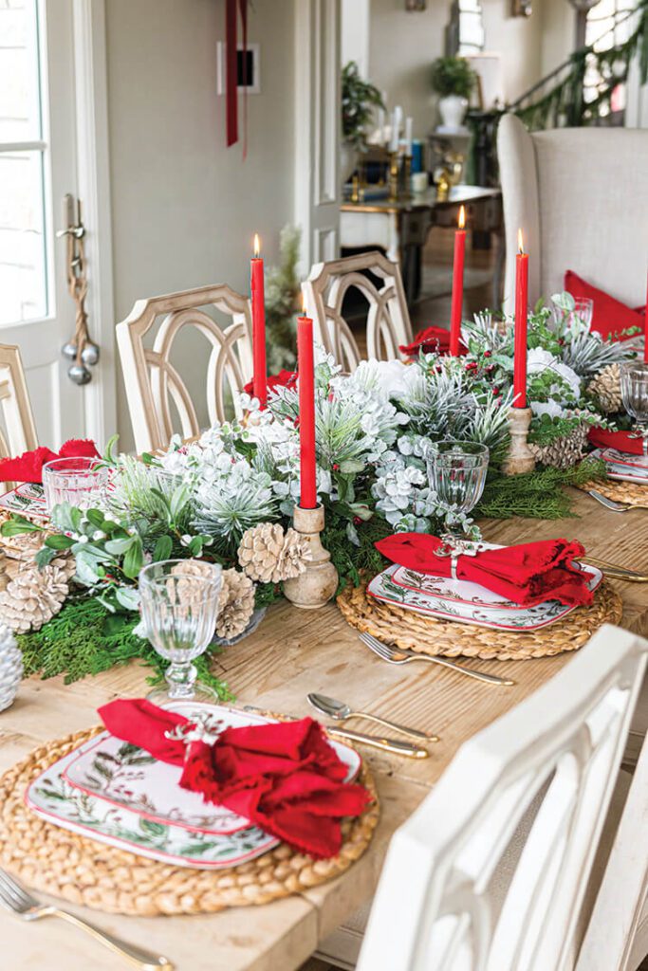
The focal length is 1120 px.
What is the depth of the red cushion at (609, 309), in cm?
339.3
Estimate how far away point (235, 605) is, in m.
1.156
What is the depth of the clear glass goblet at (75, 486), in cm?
134.5
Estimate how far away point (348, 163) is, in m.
6.992
